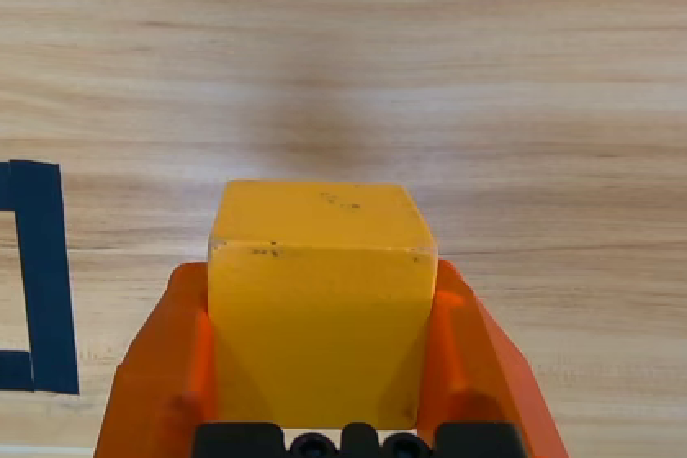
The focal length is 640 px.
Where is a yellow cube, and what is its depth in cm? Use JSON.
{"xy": [321, 265], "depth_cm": 11.5}
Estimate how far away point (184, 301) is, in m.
0.123
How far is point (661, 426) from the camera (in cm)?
27.8
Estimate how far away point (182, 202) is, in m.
0.253
